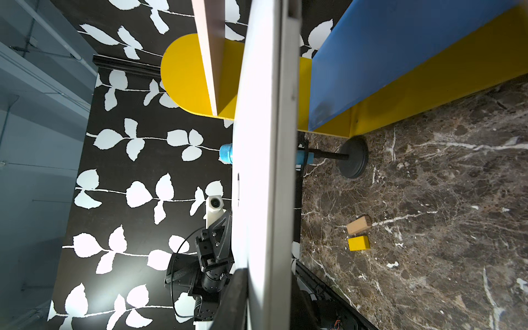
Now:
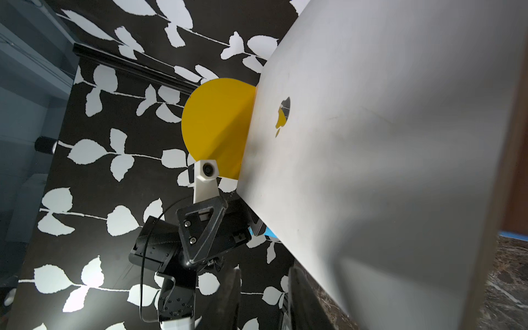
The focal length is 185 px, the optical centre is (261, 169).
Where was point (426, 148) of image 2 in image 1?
out of view
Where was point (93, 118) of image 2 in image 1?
[111, 111]
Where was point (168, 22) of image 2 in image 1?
[151, 9]
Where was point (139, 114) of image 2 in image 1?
[145, 104]
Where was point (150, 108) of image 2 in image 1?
[154, 98]
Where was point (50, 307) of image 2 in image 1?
[87, 269]
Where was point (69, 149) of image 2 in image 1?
[94, 138]
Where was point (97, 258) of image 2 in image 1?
[120, 227]
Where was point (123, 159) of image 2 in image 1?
[136, 142]
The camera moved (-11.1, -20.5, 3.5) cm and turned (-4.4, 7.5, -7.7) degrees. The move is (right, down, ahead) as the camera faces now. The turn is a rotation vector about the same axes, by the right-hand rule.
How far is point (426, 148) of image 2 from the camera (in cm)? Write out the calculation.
Match in image 1: out of view, so can't triangulate
Depth ~ 5.9 cm
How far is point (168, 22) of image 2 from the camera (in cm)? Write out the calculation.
Match in image 1: (151, 9)
Lens distortion: small, but non-square pixels can throw off triangulation
Depth ~ 43.1 cm
